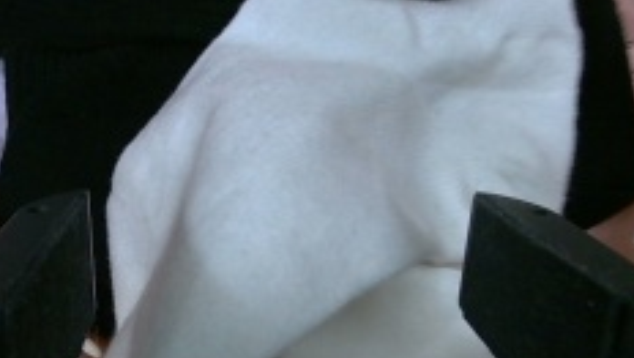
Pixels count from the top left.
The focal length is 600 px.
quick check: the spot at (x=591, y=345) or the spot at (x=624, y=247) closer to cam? The spot at (x=591, y=345).
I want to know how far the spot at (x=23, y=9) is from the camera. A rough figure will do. Roughly 0.17 m.
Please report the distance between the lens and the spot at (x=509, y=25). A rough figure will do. Roughly 0.16 m.
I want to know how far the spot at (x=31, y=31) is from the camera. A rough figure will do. Roughly 0.16 m.
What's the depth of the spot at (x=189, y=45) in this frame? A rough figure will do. Roughly 0.15 m.
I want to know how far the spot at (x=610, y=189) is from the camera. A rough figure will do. Roughly 0.17 m.
